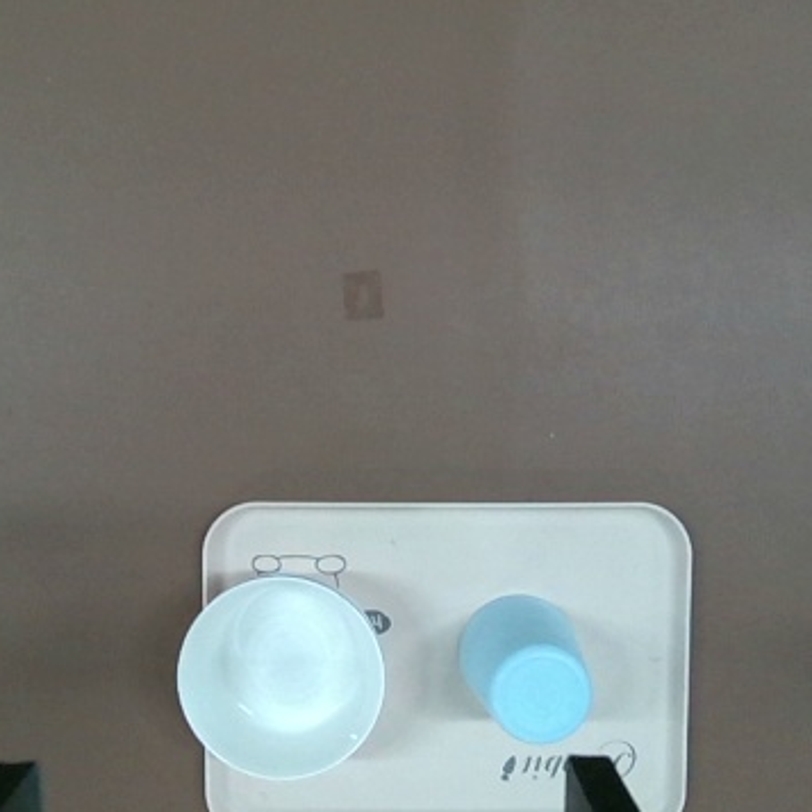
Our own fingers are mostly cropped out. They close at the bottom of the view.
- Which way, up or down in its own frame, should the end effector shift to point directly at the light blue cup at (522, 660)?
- down
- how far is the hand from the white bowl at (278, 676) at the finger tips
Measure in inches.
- roughly 15.5 in
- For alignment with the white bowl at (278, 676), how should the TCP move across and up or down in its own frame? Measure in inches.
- 1.7 in to the left and 4.6 in down
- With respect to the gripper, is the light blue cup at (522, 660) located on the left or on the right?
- right
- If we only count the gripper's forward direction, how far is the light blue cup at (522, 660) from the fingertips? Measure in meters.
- roughly 0.302 m
